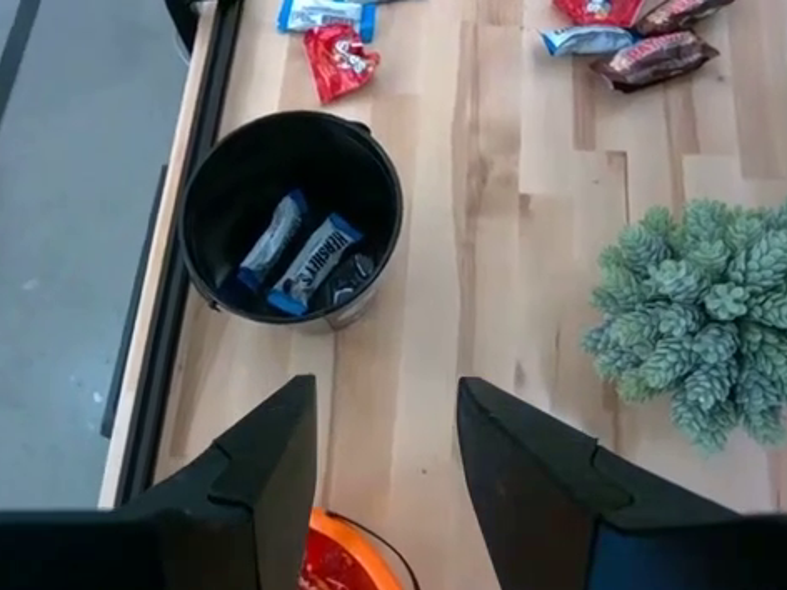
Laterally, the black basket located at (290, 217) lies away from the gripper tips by 51 millimetres left.
